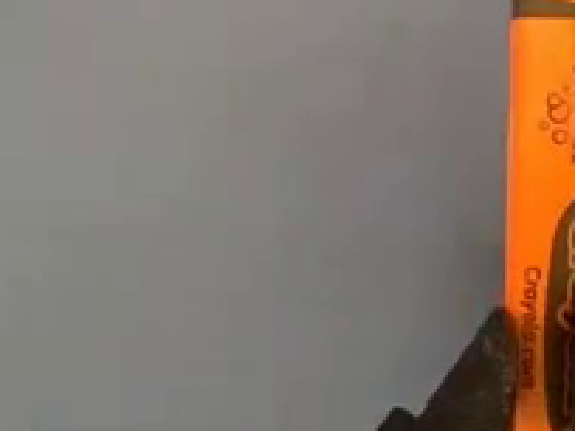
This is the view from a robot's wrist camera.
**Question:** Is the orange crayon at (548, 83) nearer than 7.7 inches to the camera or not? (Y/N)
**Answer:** Y

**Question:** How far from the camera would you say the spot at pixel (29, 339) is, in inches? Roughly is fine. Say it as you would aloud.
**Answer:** five inches

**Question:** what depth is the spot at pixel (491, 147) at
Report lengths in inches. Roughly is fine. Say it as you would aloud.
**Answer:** five inches

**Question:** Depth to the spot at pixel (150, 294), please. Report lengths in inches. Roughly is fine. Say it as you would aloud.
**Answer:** five inches

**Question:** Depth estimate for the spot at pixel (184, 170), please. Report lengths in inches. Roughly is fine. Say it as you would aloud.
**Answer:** five inches

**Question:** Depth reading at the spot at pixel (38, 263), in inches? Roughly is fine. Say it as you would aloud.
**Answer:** five inches

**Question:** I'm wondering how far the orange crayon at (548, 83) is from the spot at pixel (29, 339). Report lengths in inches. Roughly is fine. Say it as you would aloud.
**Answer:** three inches

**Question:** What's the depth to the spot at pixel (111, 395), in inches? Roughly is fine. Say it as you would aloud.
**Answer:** five inches

